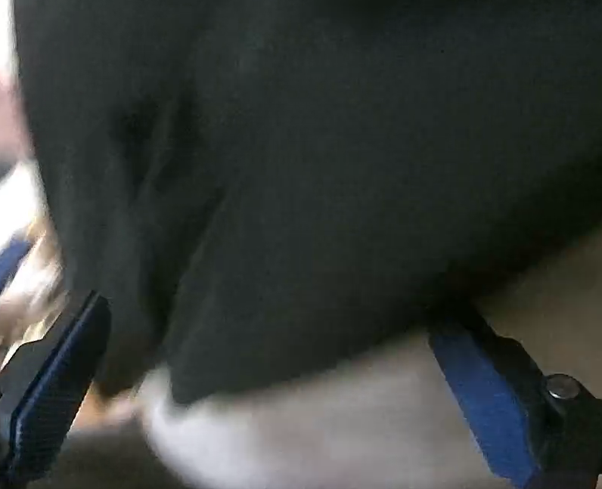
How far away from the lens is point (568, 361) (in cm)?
10.5

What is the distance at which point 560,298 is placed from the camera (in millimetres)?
104

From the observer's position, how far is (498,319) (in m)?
0.117

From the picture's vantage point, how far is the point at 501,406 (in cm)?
8.1

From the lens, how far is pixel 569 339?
10.4 centimetres

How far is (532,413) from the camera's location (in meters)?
0.073

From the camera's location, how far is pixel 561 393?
0.248ft

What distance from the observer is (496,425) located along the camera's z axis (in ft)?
0.270

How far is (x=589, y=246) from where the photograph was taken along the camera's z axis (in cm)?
9.6
